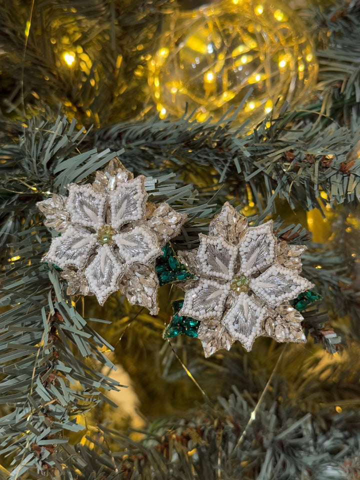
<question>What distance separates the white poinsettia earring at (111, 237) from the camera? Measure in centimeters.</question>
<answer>19.5 cm</answer>
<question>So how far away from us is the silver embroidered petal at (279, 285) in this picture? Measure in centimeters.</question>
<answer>19.5 cm</answer>
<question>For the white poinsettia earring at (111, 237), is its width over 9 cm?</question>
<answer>No</answer>
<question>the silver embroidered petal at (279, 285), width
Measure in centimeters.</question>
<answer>1.3 cm</answer>
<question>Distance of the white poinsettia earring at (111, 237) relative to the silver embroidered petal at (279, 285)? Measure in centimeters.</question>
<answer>5.8 cm</answer>
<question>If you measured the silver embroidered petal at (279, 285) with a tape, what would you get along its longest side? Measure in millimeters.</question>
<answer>21 mm</answer>
